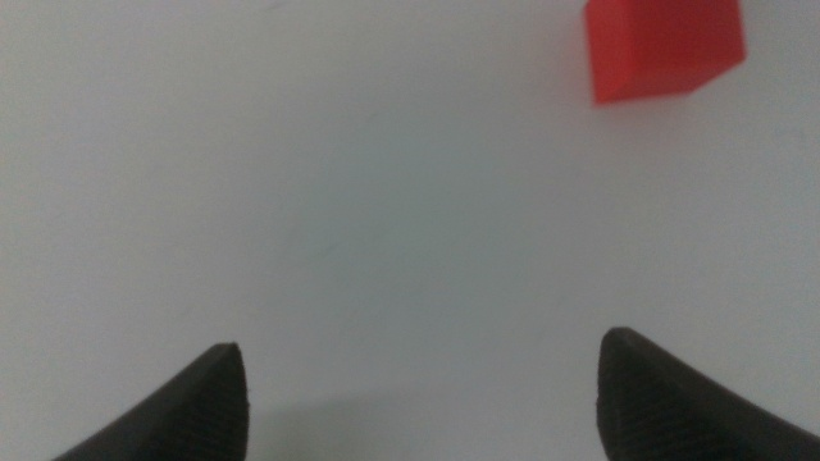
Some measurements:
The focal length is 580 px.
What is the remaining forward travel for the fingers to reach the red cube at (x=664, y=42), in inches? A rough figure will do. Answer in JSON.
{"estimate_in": 6}
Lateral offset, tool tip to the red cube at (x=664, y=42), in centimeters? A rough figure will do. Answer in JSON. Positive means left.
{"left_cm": -10}
